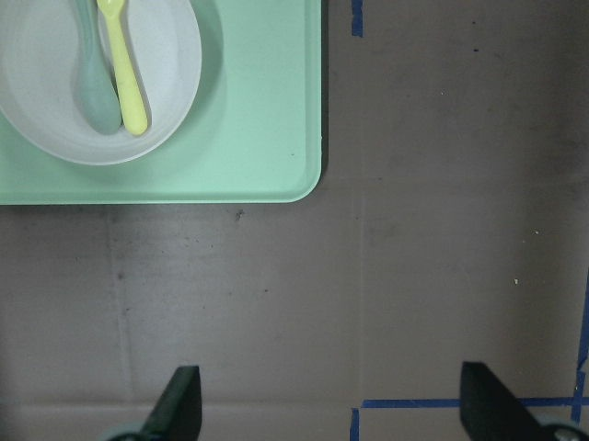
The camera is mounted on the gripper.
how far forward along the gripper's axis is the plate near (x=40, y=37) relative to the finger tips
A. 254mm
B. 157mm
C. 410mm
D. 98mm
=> A
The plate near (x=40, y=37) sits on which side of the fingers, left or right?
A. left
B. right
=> A
